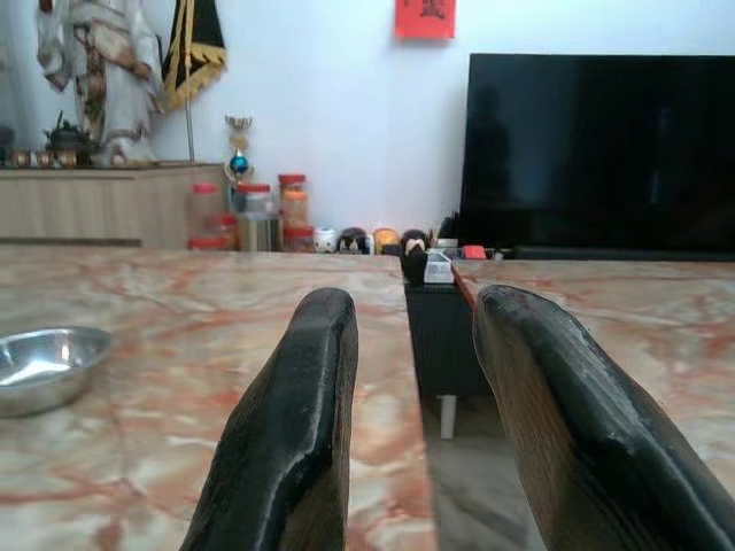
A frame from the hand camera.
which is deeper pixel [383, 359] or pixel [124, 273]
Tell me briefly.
I'd go with pixel [124, 273].
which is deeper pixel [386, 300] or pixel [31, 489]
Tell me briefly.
I'd go with pixel [386, 300].
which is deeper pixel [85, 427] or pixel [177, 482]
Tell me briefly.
I'd go with pixel [85, 427].
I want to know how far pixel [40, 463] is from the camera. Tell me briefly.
12.5 inches or so.
